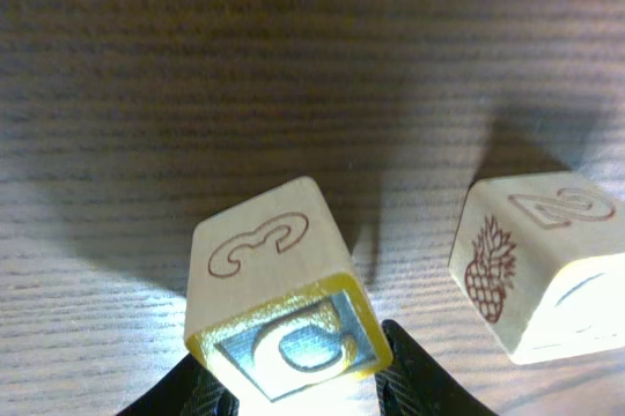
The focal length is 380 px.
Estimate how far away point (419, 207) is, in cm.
9.1
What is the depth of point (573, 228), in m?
0.073
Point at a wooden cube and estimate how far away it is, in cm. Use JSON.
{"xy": [558, 265], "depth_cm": 6.6}
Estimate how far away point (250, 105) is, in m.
0.071
